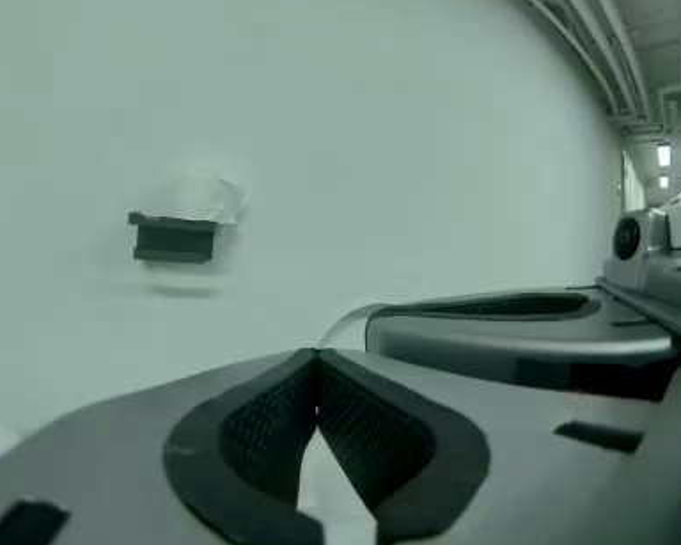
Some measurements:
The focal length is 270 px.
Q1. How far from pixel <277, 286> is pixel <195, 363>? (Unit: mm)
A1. 284

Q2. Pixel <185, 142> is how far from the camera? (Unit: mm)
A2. 478

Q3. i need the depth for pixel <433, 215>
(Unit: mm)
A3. 843

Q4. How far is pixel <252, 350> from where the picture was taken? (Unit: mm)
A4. 672

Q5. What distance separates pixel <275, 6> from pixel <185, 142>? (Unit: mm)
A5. 447

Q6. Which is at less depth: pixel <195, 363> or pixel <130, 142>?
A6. pixel <130, 142>

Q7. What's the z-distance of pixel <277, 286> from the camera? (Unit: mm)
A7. 661

